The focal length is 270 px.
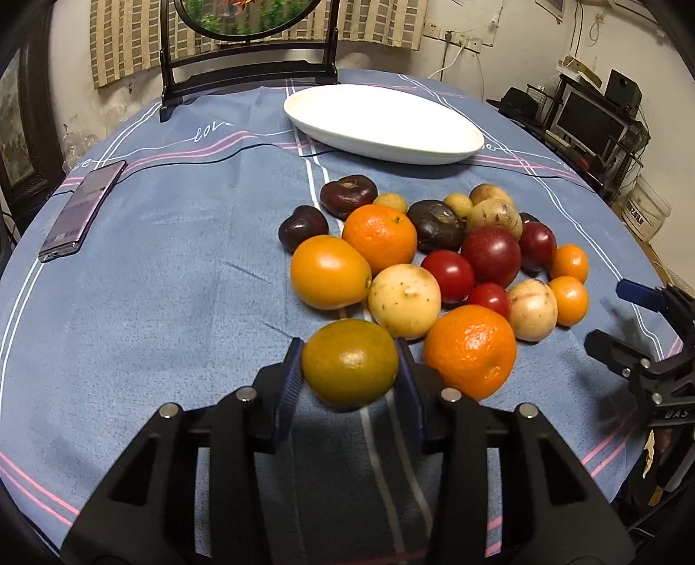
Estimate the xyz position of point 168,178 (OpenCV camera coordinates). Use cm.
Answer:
(-17.6, -9.6, 20.8)

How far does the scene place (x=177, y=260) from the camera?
0.493 ft

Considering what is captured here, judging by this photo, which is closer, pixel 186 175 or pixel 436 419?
pixel 436 419

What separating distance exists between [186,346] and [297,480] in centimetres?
8.6

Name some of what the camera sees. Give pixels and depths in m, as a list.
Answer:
- green-orange citrus (350, 368): 0.092 m

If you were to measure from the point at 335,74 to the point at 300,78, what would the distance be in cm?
15.0

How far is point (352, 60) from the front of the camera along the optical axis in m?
0.888

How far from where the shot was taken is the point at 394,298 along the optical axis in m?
0.117

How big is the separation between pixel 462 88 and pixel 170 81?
130.4 centimetres

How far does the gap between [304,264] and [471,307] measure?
0.079 meters

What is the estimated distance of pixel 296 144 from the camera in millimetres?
259

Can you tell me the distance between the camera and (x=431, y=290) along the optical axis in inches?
4.68

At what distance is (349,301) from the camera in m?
0.125

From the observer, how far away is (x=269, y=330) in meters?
0.130

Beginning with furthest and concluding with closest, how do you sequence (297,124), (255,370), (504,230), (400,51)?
(400,51) → (297,124) → (504,230) → (255,370)

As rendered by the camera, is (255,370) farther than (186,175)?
No

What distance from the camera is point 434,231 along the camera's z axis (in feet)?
0.535

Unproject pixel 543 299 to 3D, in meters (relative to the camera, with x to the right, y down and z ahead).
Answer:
(0.114, 0.014, 0.125)
